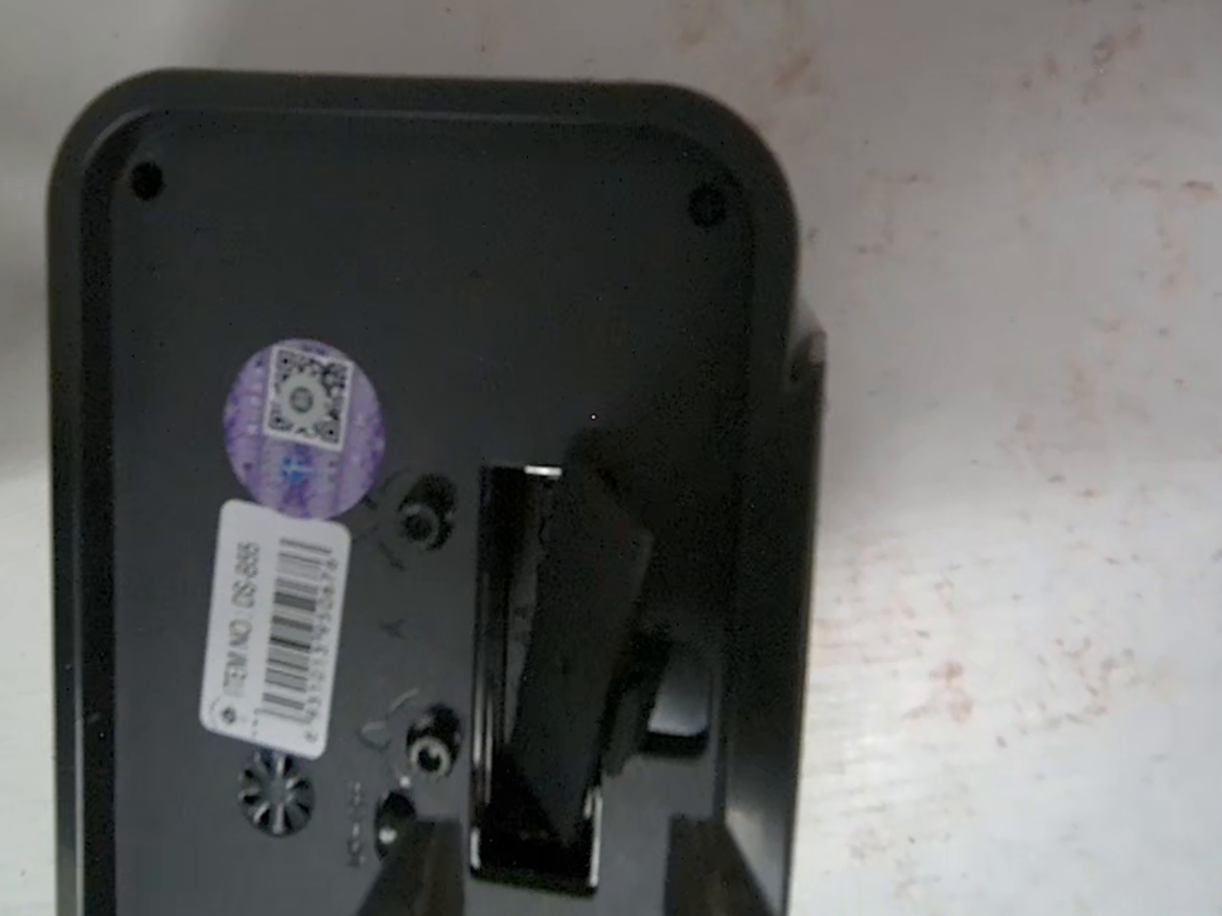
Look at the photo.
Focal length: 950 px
the white barcode sticker length - 3 cm
the white barcode sticker width estimate - 2 cm
